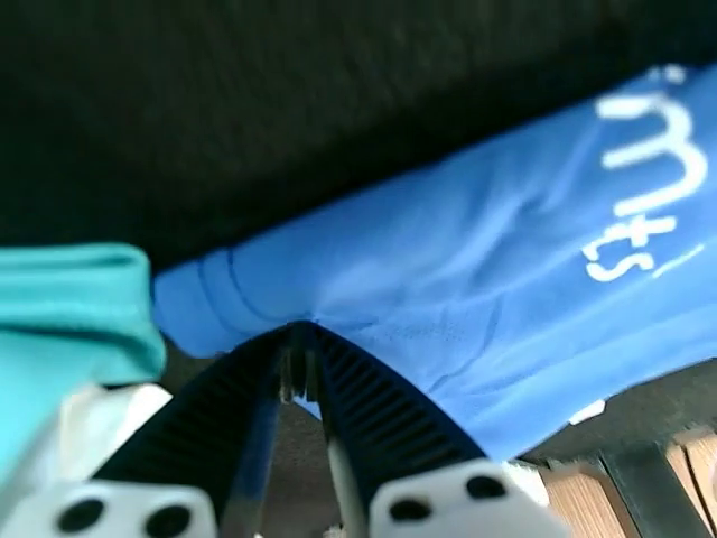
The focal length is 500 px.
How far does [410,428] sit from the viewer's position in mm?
94

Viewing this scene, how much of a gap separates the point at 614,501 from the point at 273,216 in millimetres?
262

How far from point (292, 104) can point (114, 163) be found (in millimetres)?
40

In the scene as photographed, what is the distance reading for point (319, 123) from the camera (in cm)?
11.2

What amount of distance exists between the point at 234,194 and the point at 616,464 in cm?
27.0

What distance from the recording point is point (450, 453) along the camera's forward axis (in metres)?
0.089

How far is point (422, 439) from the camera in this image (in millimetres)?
92

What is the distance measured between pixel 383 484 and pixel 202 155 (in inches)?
3.02

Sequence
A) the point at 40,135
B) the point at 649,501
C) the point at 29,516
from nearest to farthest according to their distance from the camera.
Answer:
the point at 29,516 < the point at 40,135 < the point at 649,501

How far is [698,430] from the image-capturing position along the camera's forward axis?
27.9cm

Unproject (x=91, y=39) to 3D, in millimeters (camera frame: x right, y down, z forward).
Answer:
(-47, -41, 89)

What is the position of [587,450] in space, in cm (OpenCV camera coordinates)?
(11.8, 9.3, 26.3)

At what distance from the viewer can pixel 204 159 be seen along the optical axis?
0.368 ft

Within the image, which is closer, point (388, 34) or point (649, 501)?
point (388, 34)

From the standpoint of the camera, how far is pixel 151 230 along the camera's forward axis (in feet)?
0.403

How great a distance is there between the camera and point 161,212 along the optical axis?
0.393 ft

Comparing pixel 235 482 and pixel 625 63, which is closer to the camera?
pixel 235 482
